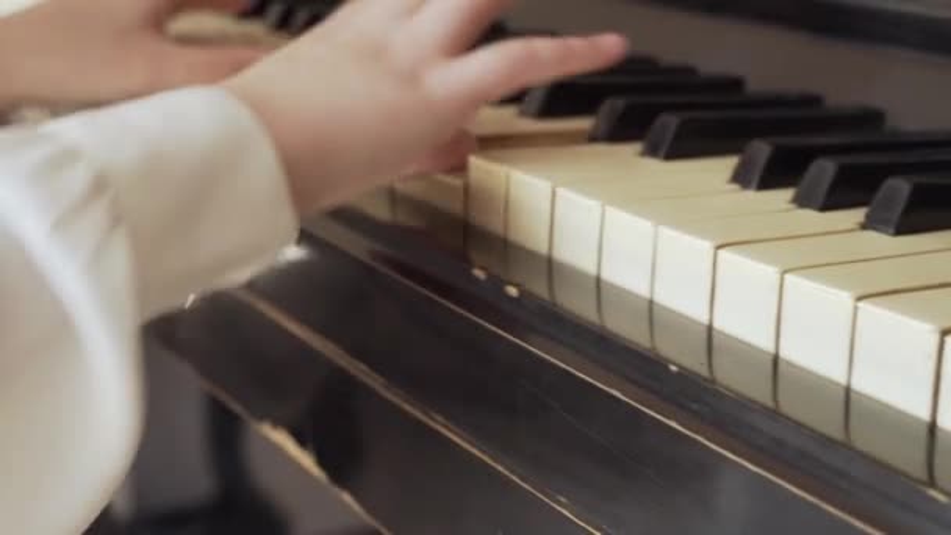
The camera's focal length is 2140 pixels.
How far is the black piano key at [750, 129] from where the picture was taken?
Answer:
0.684 m
